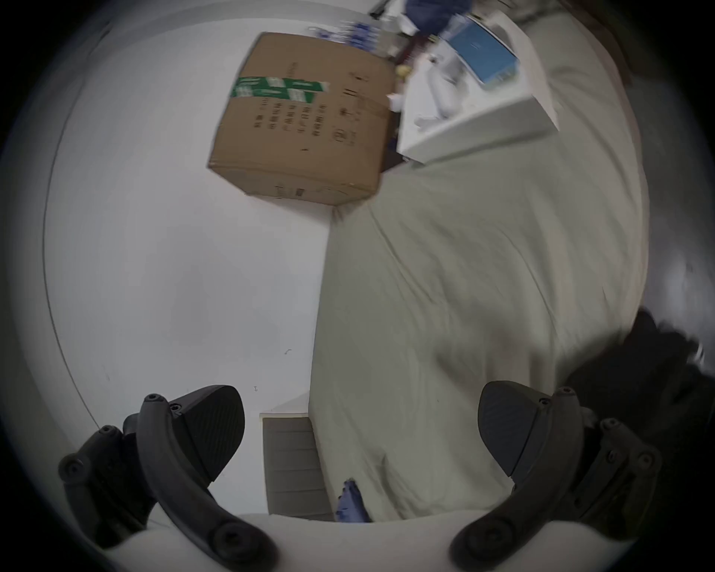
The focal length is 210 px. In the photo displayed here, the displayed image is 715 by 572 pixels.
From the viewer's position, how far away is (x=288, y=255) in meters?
1.133

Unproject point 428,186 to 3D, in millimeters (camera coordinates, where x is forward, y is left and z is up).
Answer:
(357, -134, 190)

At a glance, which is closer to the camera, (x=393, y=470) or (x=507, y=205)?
(x=507, y=205)

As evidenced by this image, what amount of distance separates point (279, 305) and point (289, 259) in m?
0.275

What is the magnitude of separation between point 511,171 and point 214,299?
135.3cm

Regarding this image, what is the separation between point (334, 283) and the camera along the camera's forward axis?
36.97 inches

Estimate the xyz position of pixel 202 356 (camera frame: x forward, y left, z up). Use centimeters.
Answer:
(109.6, 101.1, -45.8)

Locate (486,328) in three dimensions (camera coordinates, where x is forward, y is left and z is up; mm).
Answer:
(230, -162, -53)

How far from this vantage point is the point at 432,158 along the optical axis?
326 mm

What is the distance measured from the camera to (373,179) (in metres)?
0.569

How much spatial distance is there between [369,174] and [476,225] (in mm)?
411

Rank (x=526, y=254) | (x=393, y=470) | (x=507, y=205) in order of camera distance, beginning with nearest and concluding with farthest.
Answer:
(x=526, y=254) < (x=507, y=205) < (x=393, y=470)

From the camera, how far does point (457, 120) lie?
20.0 centimetres

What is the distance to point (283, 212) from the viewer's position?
41.87 inches

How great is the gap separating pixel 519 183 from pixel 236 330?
138.9 cm

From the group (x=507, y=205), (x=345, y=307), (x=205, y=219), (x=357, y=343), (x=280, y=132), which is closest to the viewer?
(x=507, y=205)

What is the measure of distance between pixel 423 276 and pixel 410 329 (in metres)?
0.102

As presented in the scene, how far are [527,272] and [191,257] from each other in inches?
53.48

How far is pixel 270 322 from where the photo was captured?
119.8 cm

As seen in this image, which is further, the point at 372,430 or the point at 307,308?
the point at 307,308

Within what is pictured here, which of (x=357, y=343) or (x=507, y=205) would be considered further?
(x=357, y=343)

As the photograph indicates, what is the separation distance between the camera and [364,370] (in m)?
0.554

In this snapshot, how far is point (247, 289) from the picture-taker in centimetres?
110.5
